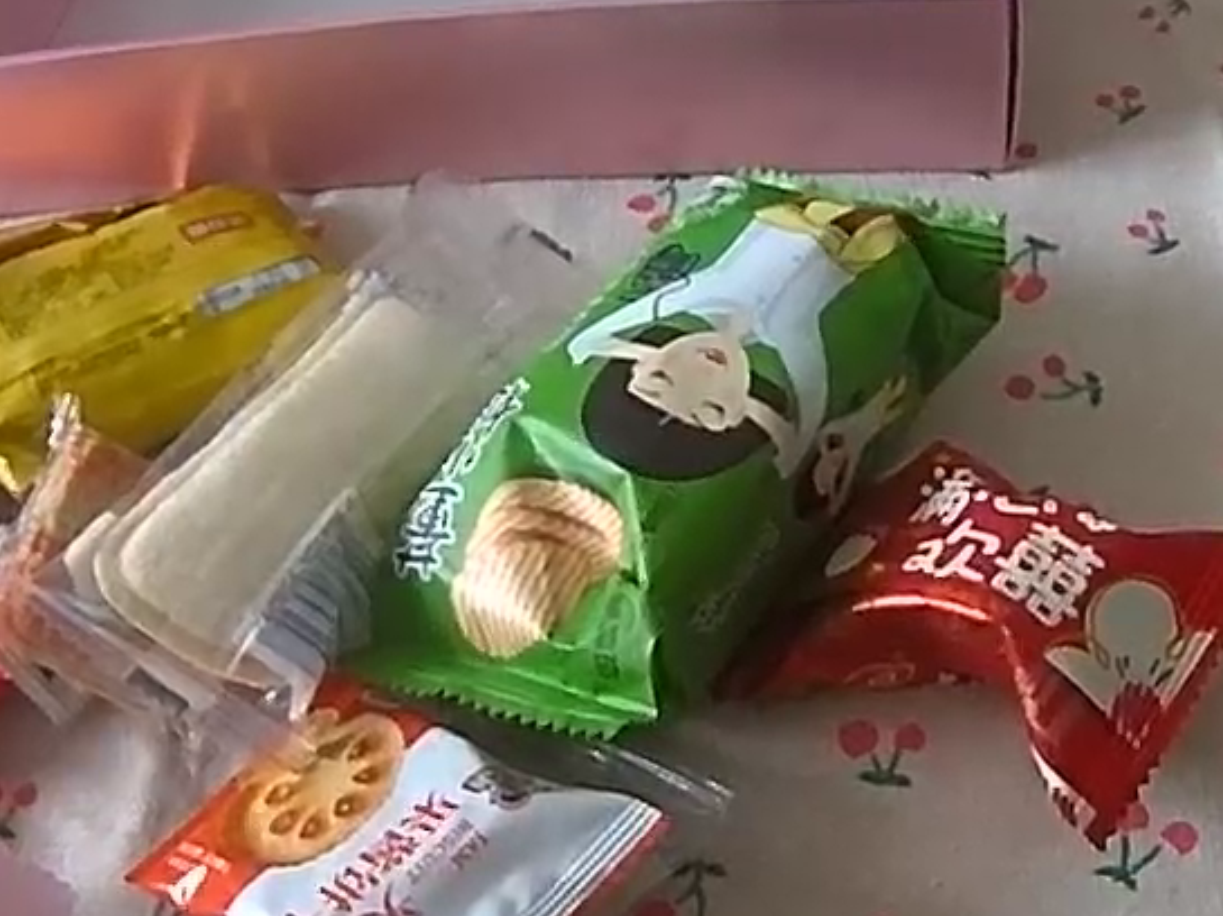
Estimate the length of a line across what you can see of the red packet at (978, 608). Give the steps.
Real span ≈ 6.0 cm
Opposite edges: (837, 546), (1196, 704)
Apparent span = √((1196 − 837)² + (704 − 546)²) = 392 px
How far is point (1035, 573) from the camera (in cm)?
23.6
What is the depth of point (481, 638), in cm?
24.9
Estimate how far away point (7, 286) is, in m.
0.300
